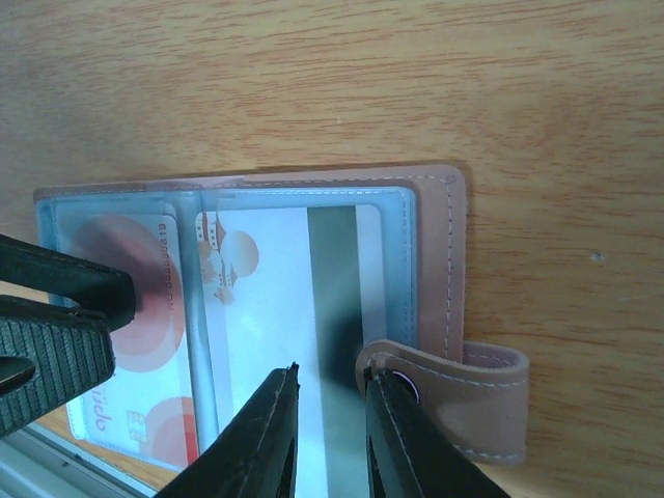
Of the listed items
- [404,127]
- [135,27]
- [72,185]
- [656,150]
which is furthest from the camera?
[72,185]

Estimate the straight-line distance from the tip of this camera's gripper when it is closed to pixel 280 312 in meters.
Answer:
0.025

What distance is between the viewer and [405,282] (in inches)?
3.74

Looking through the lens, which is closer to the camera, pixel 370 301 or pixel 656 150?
pixel 656 150

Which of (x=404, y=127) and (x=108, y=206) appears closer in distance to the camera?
(x=404, y=127)

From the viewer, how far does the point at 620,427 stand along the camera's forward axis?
0.275 ft

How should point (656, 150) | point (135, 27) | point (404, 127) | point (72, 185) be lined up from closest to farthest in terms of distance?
point (656, 150)
point (404, 127)
point (135, 27)
point (72, 185)

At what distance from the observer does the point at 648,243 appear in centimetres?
7.7

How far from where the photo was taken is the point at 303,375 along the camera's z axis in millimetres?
108

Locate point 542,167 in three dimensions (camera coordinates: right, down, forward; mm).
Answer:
(44, -16, 83)

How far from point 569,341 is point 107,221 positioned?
0.134 meters

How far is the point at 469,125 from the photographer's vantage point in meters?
0.088

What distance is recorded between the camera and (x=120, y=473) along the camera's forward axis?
19.8cm

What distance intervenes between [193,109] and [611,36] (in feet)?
0.341

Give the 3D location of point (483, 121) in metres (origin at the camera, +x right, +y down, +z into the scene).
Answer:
(0.033, -0.027, 0.087)

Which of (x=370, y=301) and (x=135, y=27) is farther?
(x=135, y=27)

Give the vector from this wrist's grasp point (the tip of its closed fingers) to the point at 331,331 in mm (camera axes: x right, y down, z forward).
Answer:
(0, -12, 8)

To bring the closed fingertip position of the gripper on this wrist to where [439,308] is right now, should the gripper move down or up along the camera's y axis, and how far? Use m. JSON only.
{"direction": "up", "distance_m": 0.019}

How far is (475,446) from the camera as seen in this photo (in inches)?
3.42

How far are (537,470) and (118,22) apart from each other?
0.569 feet

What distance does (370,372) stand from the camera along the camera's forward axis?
0.096 m

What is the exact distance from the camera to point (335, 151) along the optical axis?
4.06 inches

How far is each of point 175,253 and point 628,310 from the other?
11.3 centimetres

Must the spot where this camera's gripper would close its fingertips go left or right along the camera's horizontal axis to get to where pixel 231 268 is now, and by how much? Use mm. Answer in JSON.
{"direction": "left", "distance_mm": 27}

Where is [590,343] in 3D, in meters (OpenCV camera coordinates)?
(0.054, 0.020, 0.084)

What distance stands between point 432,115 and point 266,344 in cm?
7.2

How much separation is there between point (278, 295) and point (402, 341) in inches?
1.33
